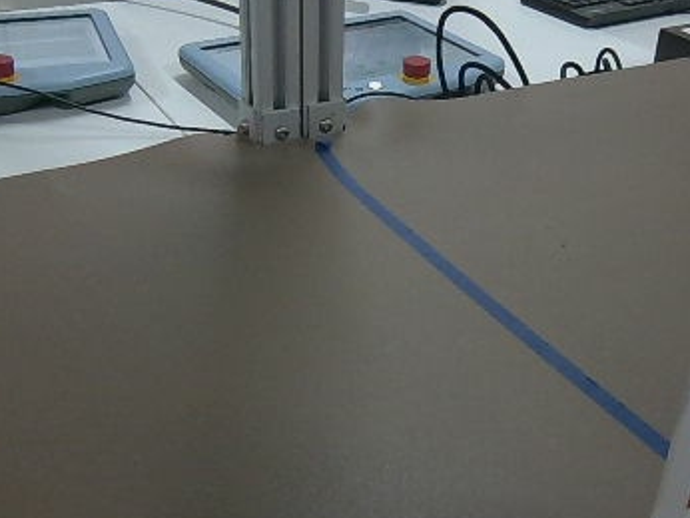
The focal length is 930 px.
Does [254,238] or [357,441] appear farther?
[254,238]

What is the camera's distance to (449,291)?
48.1 cm

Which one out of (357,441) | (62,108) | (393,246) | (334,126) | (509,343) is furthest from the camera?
(62,108)

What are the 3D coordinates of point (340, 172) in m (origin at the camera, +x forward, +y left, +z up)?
(0.595, 0.003, 0.056)

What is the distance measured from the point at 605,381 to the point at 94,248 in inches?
10.90

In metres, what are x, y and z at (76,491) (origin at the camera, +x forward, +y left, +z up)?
(0.362, 0.100, -0.087)

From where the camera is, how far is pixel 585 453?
0.379 meters

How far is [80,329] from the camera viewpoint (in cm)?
44.9

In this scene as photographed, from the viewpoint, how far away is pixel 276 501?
14.07 inches

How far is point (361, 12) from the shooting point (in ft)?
4.089

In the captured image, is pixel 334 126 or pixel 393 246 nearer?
pixel 393 246

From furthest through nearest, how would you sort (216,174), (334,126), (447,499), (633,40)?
(633,40) → (334,126) → (216,174) → (447,499)

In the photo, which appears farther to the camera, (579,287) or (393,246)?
(393,246)

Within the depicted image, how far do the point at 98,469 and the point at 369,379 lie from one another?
0.390 feet

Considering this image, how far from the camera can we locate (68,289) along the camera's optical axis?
478mm

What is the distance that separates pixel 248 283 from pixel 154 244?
0.218ft

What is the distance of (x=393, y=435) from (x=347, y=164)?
257mm

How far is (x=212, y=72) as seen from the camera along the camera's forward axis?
0.963m

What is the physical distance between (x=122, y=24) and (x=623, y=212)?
795 mm

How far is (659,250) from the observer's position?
520mm

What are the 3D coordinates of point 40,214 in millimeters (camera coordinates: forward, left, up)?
(543, 171, 26)

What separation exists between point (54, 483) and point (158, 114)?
24.00 inches

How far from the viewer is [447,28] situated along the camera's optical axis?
119.5 centimetres
